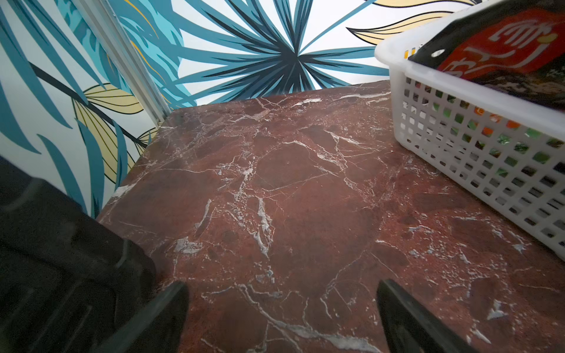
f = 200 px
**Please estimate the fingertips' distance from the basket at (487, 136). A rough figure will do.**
19 centimeters

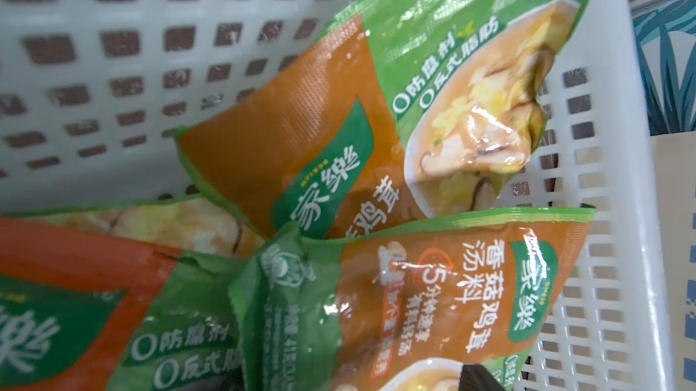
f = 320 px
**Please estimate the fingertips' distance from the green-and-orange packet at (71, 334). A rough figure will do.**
7 centimeters

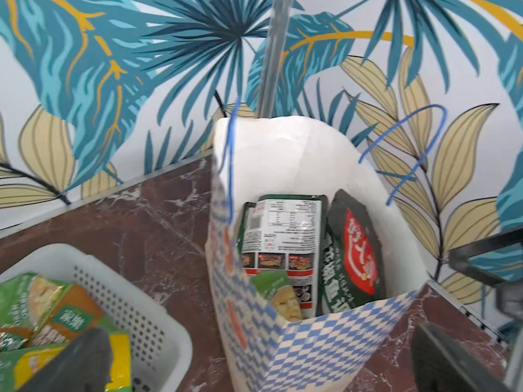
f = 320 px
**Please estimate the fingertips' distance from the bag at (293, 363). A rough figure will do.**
26 centimeters

